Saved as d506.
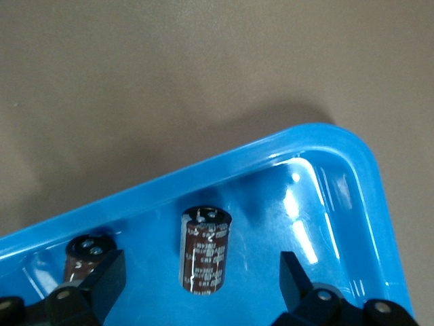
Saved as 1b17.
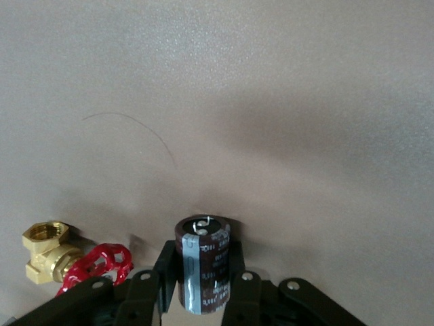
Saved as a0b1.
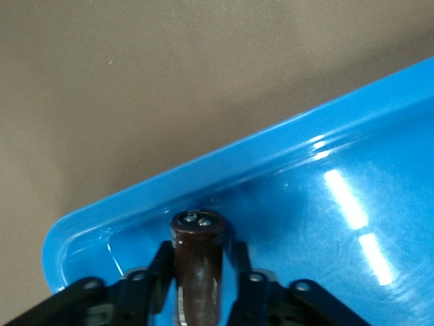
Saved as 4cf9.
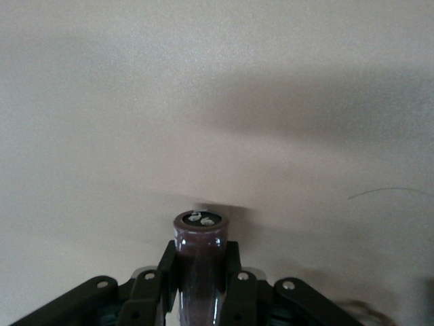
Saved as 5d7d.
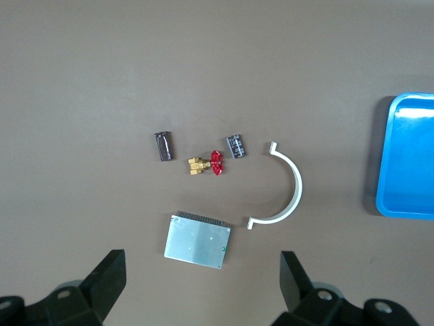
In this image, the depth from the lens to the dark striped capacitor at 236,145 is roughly 55.4 cm.
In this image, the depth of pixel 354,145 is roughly 57.4 cm.
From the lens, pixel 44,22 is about 55.3 cm away.
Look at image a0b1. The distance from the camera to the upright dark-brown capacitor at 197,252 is 12.3 cm.
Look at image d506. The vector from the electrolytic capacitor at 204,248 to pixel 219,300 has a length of 6.7 cm.
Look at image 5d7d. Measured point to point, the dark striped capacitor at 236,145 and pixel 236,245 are 23.4 cm apart.
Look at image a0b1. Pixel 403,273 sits 13.9 cm from the camera.
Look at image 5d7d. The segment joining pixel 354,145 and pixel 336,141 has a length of 4.1 cm.
